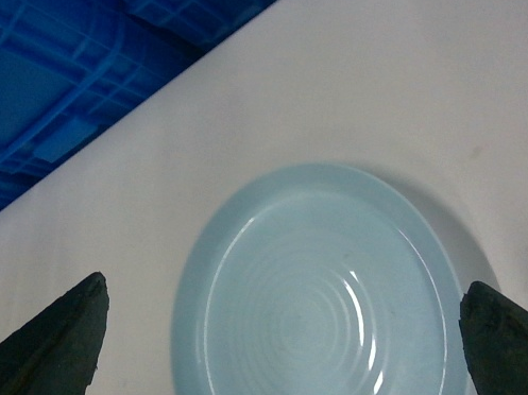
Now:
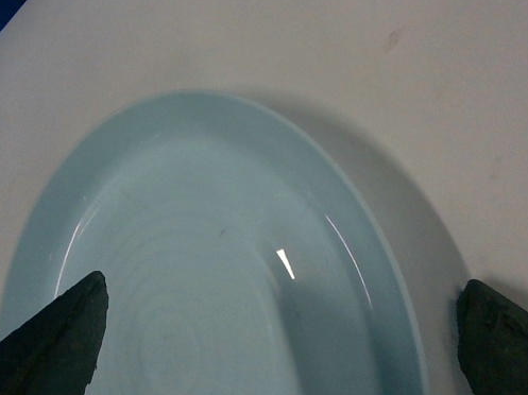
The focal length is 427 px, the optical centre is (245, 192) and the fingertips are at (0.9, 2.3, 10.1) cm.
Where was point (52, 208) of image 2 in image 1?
[222, 220]
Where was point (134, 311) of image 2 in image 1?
[277, 297]
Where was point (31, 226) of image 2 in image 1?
[207, 229]
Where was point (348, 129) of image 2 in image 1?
[440, 204]
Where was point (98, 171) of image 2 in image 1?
[258, 201]
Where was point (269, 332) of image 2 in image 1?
[374, 326]
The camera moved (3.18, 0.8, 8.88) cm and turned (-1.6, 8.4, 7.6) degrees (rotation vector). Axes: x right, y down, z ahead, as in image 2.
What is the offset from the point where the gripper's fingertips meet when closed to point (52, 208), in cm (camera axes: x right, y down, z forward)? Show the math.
Match in image 1: (222, 220)
Lens distortion: small
With the camera's turn undone = (222, 220) rotated by (1.6, -8.4, -7.6) degrees = (162, 215)
Shift in x = 162 - 52 = 110 px
Pixels from centre = 162 - 245 = -83 px
Depth = (focal length · move right - pixels from centre · move ahead) / shift = (427 · 3.18 - (-83) · 8.88) / 110 = (1357.86 - (-737.04)) / 110 = 2094.9 / 110 = 19.0 cm
Right of the camera = (x - centre x) · depth / focal length = (52 - 245) · 19.0 / 427 = -8.6 cm
Down from the camera = (y - centre y) · depth / focal length = (208 - 192) · 19.0 / 427 = 0.7 cm
Offset = (right, down, depth) - fingertips = (-8.6, 0.7, 19.0) - (0.9, 2.3, 10.1) = (-9.5, -1.6, 8.9) cm
Between the fingers? no
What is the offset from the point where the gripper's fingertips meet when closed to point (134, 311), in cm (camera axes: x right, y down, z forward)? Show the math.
Match in image 1: (277, 297)
Lens distortion: small
With the camera's turn undone = (277, 297) rotated by (1.6, -8.4, -7.6) degrees = (227, 283)
Shift in x = 227 - 134 = 93 px
Pixels from centre = 227 - 245 = -18 px
Depth = (focal length · move right - pixels from centre · move ahead) / shift = (427 · 3.18 - (-18) · 8.88) / 93 = (1357.86 - (-159.84)) / 93 = 1517.7 / 93 = 16.3 cm
Right of the camera = (x - centre x) · depth / focal length = (134 - 245) · 16.3 / 427 = -4.2 cm
Down from the camera = (y - centre y) · depth / focal length = (311 - 192) · 16.3 / 427 = 4.5 cm
Offset = (right, down, depth) - fingertips = (-4.2, 4.5, 16.3) - (0.9, 2.3, 10.1) = (-5.1, 2.2, 6.2) cm
Between the fingers? no
